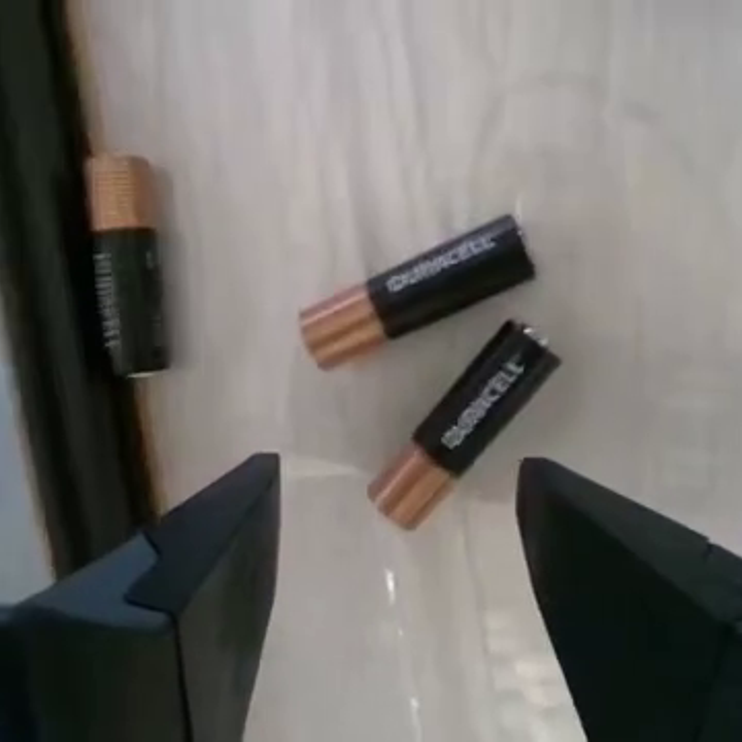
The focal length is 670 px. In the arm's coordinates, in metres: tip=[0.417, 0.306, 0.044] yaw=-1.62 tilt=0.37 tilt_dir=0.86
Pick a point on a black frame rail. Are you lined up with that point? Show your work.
Black frame rail: at (38, 310)
Going straight down, the gripper lands at: (423, 453)
Offset right in the picture ≈ -0.085 m
Offset up in the picture ≈ 0.029 m
Picture right, in the arm's axes = (cos(yaw), sin(yaw)) = (cos(-1.62), sin(-1.62)) = (-0.049, -0.999)
Picture up, in the arm's axes = (-sin(yaw), cos(yaw)) = (0.999, -0.049)
Move = offset right × picture right + offset up × picture up = -0.085 × (-0.049, -0.999) + 0.029 × (0.999, -0.049) = (0.033, 0.083) m
Target = tip + move = (0.417, 0.306) + (0.033, 0.083) = (0.450, 0.389) m
Distance to move = √(0.033² + 0.083²) = 0.089 m
Lined up (within 0.02 m)? 0.089 ≥ 0.02, so no
